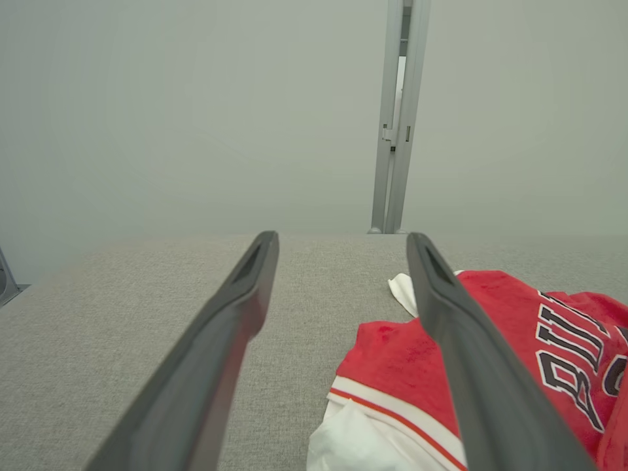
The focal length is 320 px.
Between the spot at pixel <46, 293> and the spot at pixel <312, 309>, the one that comes first in depth is the spot at pixel <312, 309>.
The spot at pixel <547, 379> lies at a distance from the spot at pixel <119, 214> of about 35.0 inches.
From the viewpoint of this photo, the spot at pixel <547, 379> is 8.0 inches away.
The spot at pixel <244, 436> sits 8.7 inches from the camera.
In this image, the depth of the spot at pixel <119, 214> is roughly 31.7 inches.
The distance from the camera to the spot at pixel <593, 354> is 8.5 inches.
From where the picture was taken, the spot at pixel <292, 307> is about 13.1 inches away.
